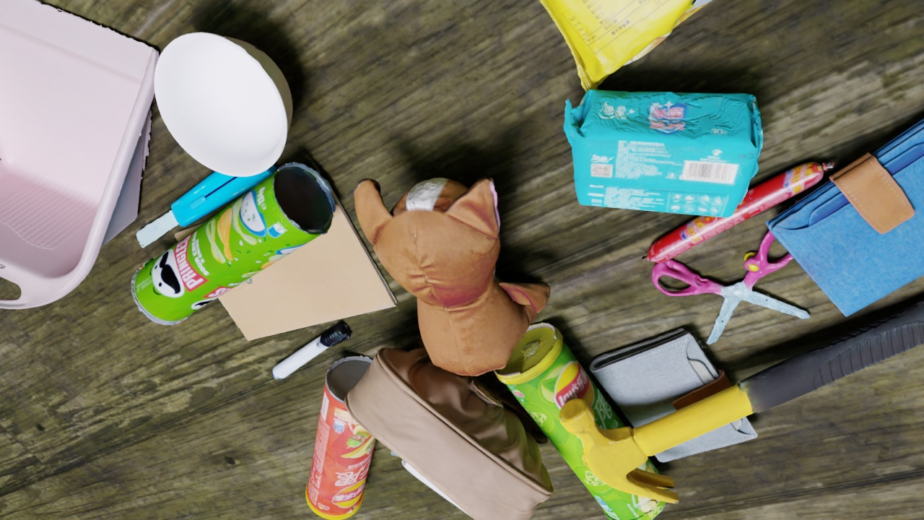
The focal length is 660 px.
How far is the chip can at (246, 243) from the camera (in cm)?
63.5
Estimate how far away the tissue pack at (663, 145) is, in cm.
47.0
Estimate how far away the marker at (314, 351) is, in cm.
73.6
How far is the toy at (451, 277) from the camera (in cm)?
55.3
